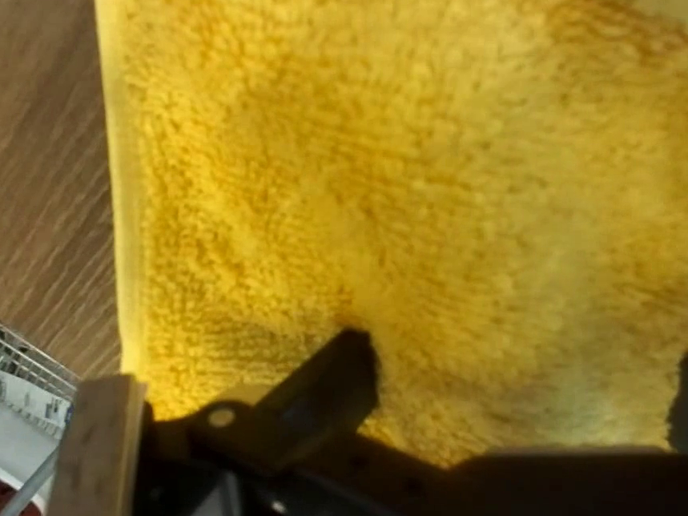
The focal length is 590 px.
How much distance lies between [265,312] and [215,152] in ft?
0.126

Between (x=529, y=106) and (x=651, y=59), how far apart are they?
2.2cm

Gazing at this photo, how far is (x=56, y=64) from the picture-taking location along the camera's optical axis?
0.140 m

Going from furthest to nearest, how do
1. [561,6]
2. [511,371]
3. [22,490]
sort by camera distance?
1. [22,490]
2. [511,371]
3. [561,6]

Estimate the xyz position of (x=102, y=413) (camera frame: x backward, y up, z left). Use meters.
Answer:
(-0.104, -0.026, 0.040)

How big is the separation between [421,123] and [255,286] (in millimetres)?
55

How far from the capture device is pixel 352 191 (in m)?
0.123

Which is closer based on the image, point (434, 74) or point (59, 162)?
point (434, 74)

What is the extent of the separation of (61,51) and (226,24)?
46 mm

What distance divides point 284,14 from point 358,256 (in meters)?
0.051

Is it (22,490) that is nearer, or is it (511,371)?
(511,371)

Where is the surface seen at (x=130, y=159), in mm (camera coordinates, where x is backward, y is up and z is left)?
(-135, 22, 46)

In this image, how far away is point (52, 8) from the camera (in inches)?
5.23

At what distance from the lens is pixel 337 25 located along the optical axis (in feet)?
0.360

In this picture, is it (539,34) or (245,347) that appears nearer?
(539,34)

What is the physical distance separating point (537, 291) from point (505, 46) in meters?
0.050

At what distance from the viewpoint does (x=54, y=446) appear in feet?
4.001

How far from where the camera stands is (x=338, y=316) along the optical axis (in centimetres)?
13.7

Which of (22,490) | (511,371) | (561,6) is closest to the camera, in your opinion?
(561,6)

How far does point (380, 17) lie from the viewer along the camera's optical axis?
10.7 cm

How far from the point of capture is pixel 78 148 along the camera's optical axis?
148mm

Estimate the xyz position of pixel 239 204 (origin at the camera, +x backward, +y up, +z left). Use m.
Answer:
(-0.133, 0.012, 0.023)

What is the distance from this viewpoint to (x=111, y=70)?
5.02 inches
